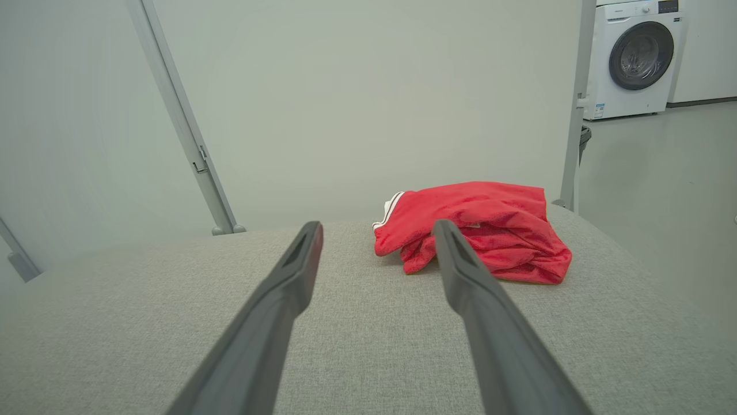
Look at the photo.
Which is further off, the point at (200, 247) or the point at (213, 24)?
Of the point at (200, 247) and the point at (213, 24), the one sitting further away is the point at (213, 24).
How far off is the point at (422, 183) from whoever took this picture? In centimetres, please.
The image puts the point at (422, 183) at a depth of 74 cm.
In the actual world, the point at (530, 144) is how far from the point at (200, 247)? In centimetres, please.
The point at (200, 247) lies at a distance from the point at (530, 144) of about 73 cm.
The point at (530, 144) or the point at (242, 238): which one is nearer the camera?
Weighing the point at (530, 144) against the point at (242, 238) for camera distance, the nearer is the point at (242, 238).
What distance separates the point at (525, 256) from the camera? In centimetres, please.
Seen from the camera, the point at (525, 256) lies at a depth of 30 cm.
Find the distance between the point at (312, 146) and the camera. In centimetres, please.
The range from the camera to the point at (312, 146) is 74 cm.
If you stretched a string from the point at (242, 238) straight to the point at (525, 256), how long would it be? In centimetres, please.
Taking depth into account, the point at (242, 238) and the point at (525, 256) are 44 cm apart.
